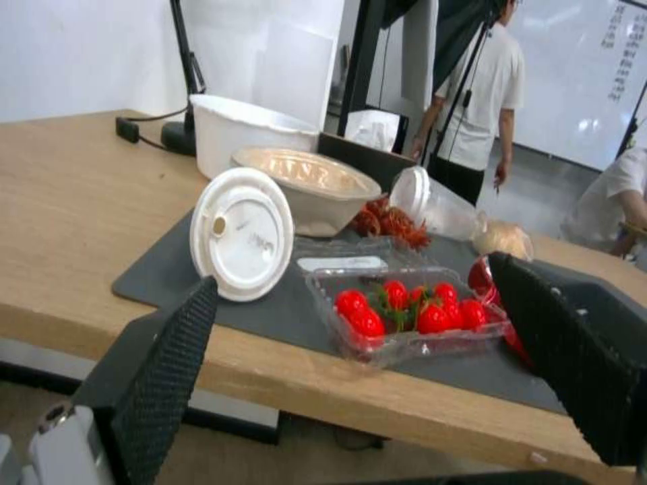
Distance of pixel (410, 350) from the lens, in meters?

Maybe 0.263 m.

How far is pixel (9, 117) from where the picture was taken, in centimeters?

79.0 cm.

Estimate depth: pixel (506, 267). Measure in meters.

Depth: 0.106 m.

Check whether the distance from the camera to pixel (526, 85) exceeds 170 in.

nope

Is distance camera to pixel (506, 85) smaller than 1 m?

nope

